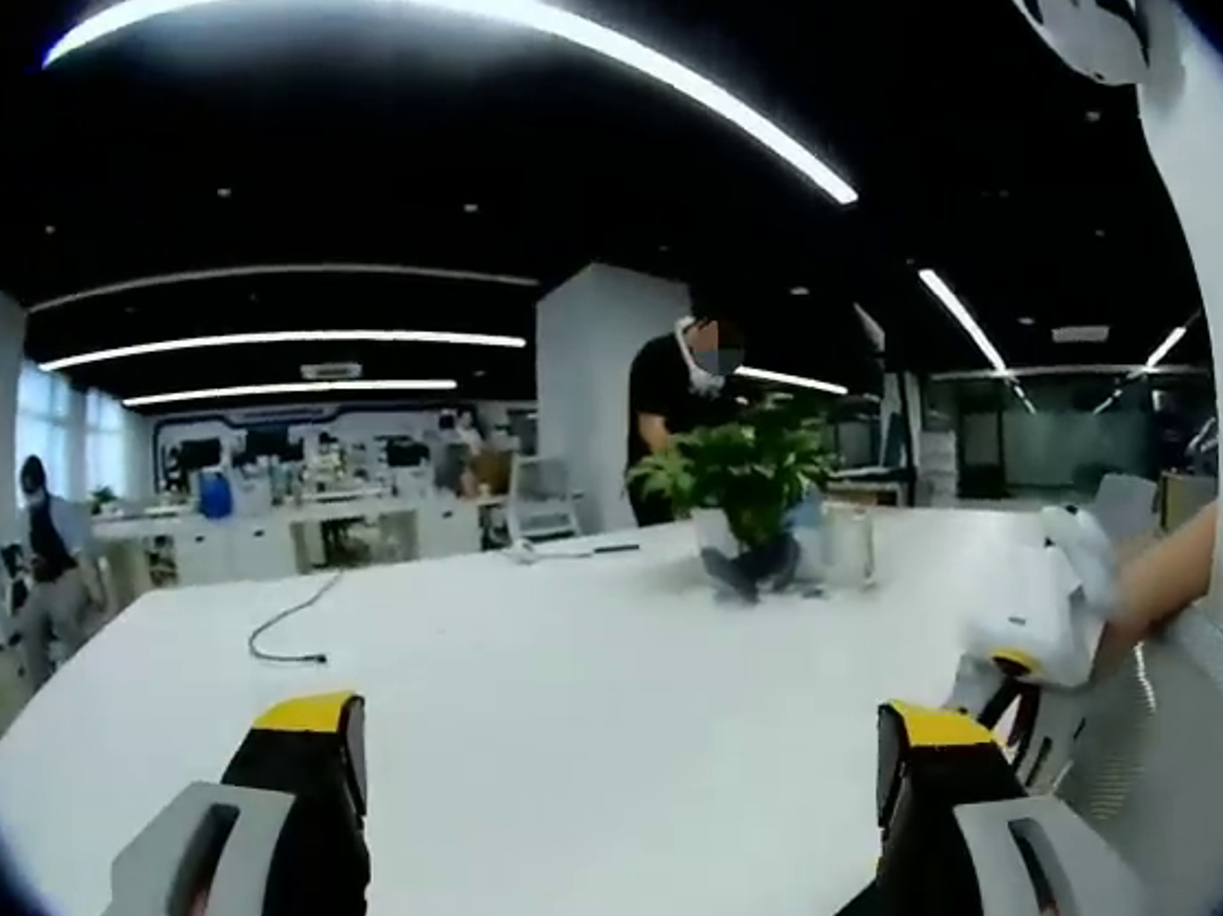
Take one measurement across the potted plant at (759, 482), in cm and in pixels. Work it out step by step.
True size ≈ 29.7 cm
Opposite edges: (699, 534), (822, 429)
Size in the image = √((822 - 699)² + (534 - 429)²) = 162 px
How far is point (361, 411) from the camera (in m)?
4.692
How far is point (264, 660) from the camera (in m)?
0.437
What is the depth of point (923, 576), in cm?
70.7
